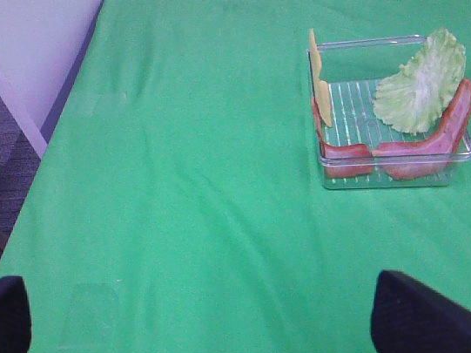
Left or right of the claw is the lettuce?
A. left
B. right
B. right
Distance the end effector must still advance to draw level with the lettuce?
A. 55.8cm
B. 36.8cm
B. 36.8cm
